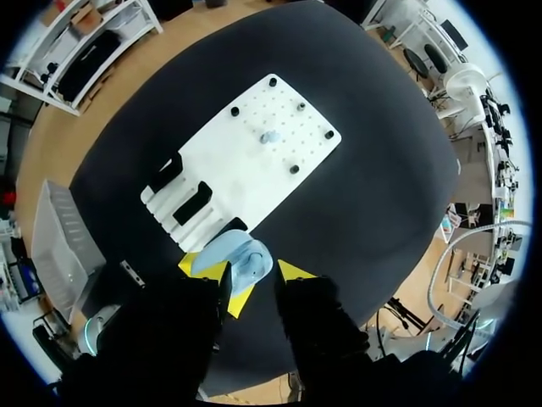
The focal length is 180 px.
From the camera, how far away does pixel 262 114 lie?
24.8cm

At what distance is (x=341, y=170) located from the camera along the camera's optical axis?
258mm

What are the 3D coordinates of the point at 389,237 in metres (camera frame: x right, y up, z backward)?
(0.242, -0.074, -0.264)

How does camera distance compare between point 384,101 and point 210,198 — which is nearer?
point 210,198

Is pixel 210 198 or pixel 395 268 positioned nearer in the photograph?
pixel 210 198

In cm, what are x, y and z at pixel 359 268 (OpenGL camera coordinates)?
(17.4, -12.3, -26.1)

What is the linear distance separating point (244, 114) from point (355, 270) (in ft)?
1.027

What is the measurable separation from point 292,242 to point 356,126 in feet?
0.728

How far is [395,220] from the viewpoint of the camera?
26.4 cm

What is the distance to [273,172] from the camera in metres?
0.249

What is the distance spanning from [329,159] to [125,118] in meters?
0.372

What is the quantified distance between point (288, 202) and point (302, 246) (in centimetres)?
7.0

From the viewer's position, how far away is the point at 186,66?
247 millimetres

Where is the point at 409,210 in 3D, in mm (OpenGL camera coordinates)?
(298, -25, -265)

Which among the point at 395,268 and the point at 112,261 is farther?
the point at 395,268

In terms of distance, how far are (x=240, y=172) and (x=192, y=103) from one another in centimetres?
14.3

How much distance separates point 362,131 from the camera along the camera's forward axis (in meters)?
0.259

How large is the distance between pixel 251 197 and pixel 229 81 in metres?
0.196

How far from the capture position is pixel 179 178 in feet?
0.797

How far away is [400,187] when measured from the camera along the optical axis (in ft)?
0.865

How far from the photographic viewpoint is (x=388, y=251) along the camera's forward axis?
0.264 m
